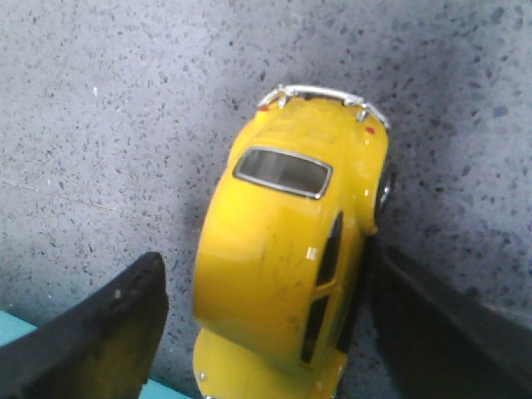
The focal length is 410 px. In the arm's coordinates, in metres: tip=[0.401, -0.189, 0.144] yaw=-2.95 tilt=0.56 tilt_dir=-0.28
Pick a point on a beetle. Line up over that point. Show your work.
Beetle: pixel (283, 249)
Spot straight below the gripper: (265, 299)
Gap right in the picture ≈ 0.010 m
Gap up in the picture ≈ 0.019 m
Picture right, in the arm's axes = (cos(yaw), sin(yaw)) = (cos(-2.95), sin(-2.95)) = (-0.982, -0.190)
Picture up, in the arm's axes = (-sin(yaw), cos(yaw)) = (0.190, -0.982)
Move = gap right * picture right + gap up * picture up = 0.010 * (-0.982, -0.190) + 0.019 * (0.190, -0.982) = (-0.006, -0.021) m
New position = tip + move = (0.401, -0.189) + (-0.006, -0.021) = (0.395, -0.210) m
Distance to move = sqrt((-0.006)^2 + (-0.021)^2) = 0.022 m
Lined up before the move (within 0.02 m)? 0.022 >= 0.02, so no
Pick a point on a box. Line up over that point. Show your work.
Box: pixel (13, 326)
Spot straight below the gripper: (265, 299)
Gap right in the picture ≈ -0.145 m
Gap up in the picture ≈ -0.050 m
Picture right, in the arm's axes = (cos(yaw), sin(yaw)) = (cos(-2.95), sin(-2.95)) = (-0.982, -0.190)
Picture up, in the arm's axes = (-sin(yaw), cos(yaw)) = (0.190, -0.982)
Move = gap right * picture right + gap up * picture up = -0.145 * (-0.982, -0.190) + (-0.050) * (0.190, -0.982) = (0.133, 0.077) m
New position = tip + move = (0.401, -0.189) + (0.133, 0.077) = (0.534, -0.112) m
Distance to move = sqrt(0.133^2 + 0.077^2) = 0.154 m
Lined up before the move (within 0.02 m)? 0.154 >= 0.02, so no
